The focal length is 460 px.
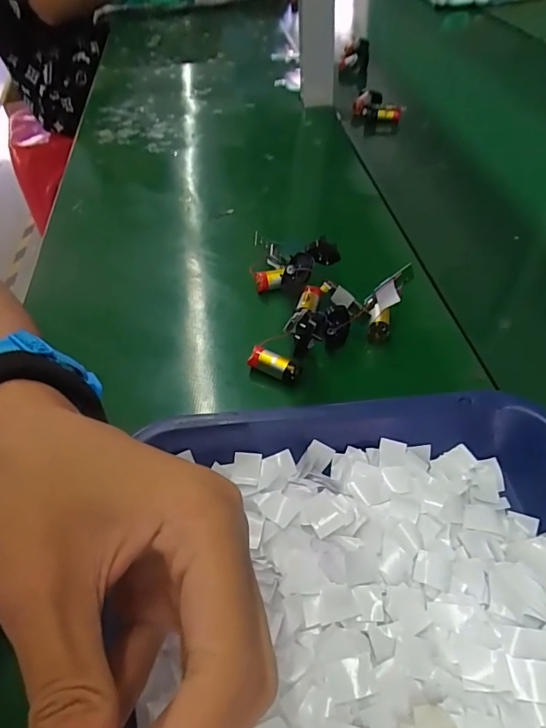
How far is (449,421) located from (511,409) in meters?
0.035

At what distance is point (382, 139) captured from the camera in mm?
641

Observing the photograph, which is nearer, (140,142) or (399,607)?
(399,607)

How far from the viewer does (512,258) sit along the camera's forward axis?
1.051 m

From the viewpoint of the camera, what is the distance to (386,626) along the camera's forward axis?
0.204 meters

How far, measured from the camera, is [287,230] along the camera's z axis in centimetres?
70.9

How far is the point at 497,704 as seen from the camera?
190 millimetres

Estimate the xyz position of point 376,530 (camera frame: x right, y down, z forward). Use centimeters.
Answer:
(5.2, 8.4, 23.2)

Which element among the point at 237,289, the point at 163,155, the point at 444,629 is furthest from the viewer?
the point at 163,155

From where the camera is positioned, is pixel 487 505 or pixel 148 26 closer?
pixel 487 505

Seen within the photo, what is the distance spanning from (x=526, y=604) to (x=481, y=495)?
0.058 metres

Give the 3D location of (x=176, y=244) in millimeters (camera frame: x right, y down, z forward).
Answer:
(-88, -109, 425)

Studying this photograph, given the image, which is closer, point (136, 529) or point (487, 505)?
point (136, 529)

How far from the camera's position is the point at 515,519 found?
24.6 cm

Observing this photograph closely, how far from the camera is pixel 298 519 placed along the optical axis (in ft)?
0.766

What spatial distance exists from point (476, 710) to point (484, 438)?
134 millimetres

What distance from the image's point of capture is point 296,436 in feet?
0.861

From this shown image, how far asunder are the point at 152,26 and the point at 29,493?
3.682 feet

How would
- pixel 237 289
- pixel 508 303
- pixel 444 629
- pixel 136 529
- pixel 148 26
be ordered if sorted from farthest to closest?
pixel 508 303 > pixel 148 26 > pixel 237 289 > pixel 444 629 > pixel 136 529

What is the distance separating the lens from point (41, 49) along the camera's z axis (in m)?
1.029

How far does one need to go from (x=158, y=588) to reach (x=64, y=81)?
1.266 meters

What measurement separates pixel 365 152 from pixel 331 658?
0.672 meters

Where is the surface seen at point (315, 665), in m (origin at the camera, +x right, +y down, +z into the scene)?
(0.018, 0.129, 0.197)
